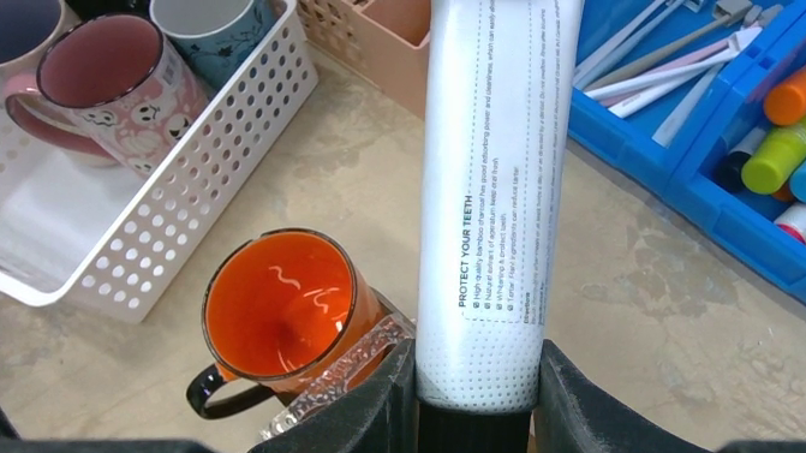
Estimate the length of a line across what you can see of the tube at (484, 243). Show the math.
Real size ~ 3.2 cm
Endpoints: (421, 238), (553, 249)
Size in pixels = sqrt((553 - 421)**2 + (249 - 238)**2) = 132 px
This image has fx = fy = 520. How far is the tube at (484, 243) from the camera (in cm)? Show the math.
Distance from the camera = focal length * real size / size in pixels = 520 * 3.2 / 132 = 12.6 cm
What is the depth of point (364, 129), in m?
0.463
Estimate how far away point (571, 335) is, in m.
0.386
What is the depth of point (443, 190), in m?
0.122
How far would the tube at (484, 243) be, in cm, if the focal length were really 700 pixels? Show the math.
Distance from the camera = focal length * real size / size in pixels = 700 * 3.2 / 132 = 17.0 cm
